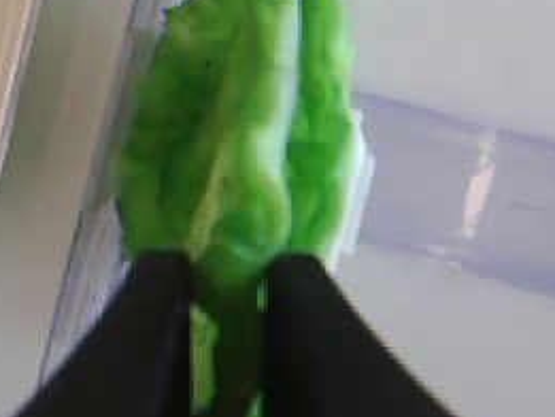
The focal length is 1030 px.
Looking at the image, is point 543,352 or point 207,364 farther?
point 543,352

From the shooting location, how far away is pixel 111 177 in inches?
9.65

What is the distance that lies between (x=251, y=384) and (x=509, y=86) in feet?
0.451

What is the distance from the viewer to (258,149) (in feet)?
0.390

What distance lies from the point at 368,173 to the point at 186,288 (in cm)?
13.4

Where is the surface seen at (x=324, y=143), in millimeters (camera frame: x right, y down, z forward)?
(6, -9, 137)

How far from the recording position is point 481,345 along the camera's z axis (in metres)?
0.250

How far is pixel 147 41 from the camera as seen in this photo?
23.7cm

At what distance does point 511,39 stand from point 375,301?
0.068 m

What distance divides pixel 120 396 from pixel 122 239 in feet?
0.538

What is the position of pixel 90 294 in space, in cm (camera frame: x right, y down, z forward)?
(-4.5, 2.1, 25.2)

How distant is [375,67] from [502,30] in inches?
1.16

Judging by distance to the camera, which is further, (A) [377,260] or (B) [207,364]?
(A) [377,260]

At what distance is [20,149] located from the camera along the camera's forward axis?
245 millimetres

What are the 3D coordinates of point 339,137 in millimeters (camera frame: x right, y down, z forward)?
(8, -9, 138)

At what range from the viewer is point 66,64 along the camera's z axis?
0.239 meters

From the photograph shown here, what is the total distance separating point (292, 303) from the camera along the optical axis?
105 millimetres

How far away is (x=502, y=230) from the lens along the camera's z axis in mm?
244

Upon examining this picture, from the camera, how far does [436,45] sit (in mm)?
235
